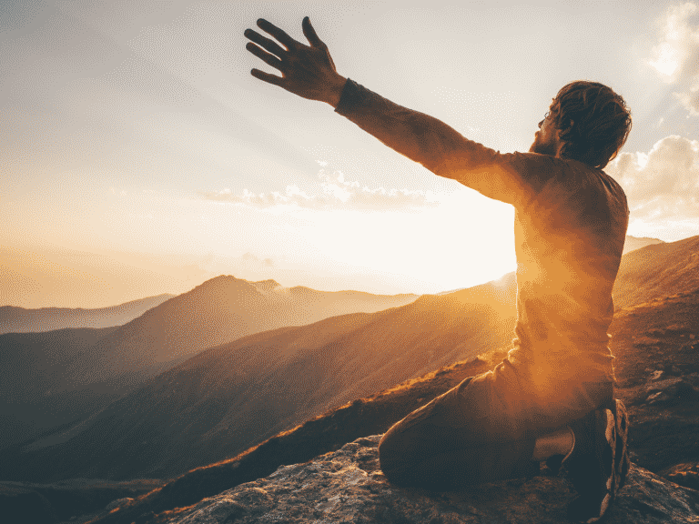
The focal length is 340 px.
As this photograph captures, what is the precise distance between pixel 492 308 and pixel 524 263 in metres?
49.7

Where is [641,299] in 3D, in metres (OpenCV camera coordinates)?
(29.40, 3.82, 34.00)

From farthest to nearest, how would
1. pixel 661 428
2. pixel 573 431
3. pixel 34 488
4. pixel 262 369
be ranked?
1. pixel 262 369
2. pixel 34 488
3. pixel 661 428
4. pixel 573 431

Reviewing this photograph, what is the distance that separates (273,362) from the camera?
209 ft

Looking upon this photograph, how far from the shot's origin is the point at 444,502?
224cm

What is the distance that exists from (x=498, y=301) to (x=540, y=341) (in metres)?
51.5

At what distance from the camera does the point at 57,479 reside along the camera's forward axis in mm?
53573

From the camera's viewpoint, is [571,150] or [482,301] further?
[482,301]

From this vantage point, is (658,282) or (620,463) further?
(658,282)

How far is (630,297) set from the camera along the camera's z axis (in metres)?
36.3

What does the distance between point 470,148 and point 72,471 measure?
7822 cm

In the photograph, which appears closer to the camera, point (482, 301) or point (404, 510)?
point (404, 510)

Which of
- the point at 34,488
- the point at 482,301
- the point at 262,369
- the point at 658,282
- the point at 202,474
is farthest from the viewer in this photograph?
the point at 262,369

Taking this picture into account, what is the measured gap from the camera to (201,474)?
1566cm

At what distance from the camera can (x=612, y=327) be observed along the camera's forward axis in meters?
14.9

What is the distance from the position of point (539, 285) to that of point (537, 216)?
416 millimetres

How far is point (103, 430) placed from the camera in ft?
206

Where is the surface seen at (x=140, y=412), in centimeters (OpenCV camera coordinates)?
(-3788, 2746, 6317)

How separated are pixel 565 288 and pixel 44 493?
39.2 m

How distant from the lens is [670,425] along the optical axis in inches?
336

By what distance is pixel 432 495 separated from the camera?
7.54 feet

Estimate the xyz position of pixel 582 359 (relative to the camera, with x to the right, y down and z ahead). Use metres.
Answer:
(1.38, 0.58, 2.01)

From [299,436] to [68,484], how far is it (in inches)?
1418
